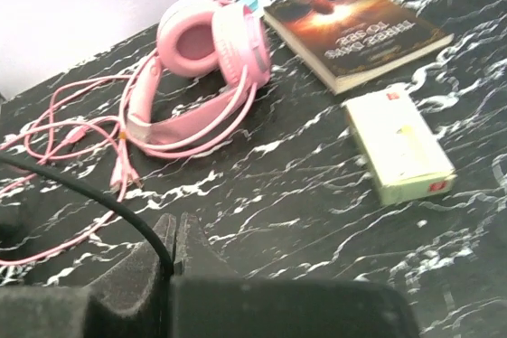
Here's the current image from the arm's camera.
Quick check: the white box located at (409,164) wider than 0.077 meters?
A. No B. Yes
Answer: A
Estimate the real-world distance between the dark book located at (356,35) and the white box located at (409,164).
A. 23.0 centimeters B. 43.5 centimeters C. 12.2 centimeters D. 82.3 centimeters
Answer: A
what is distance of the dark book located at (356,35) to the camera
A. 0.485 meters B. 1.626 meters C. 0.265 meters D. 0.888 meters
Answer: A
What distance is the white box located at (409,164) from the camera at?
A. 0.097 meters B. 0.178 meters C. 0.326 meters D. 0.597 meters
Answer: C
